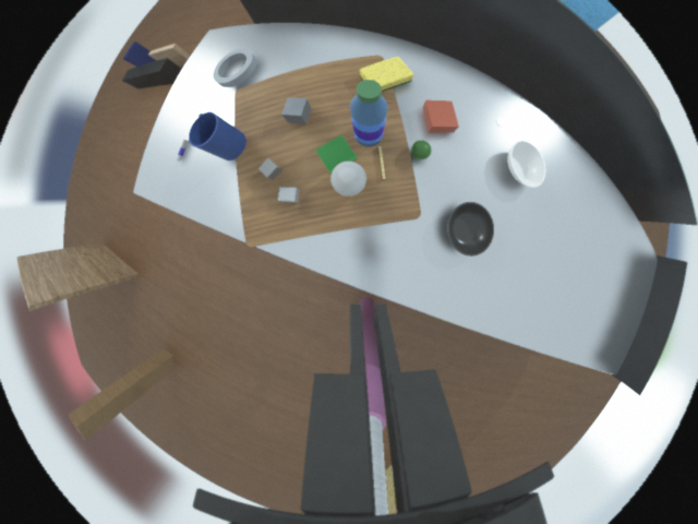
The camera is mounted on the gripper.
Question: If you measured from the camera, how much farther would the spot at pixel (529, 350) be than the tile near (336, 153)? Answer in inches. A rough figure will do. Digits only.
Answer: 35

Question: Looking at this photo, what's the depth of the bottle near (369, 114)? Answer in inches. A rough figure will do. Digits only.
Answer: 10

Question: Report the depth value at the spot at pixel (590, 284). Answer in inches. A rough figure will do. Digits only.
Answer: 14

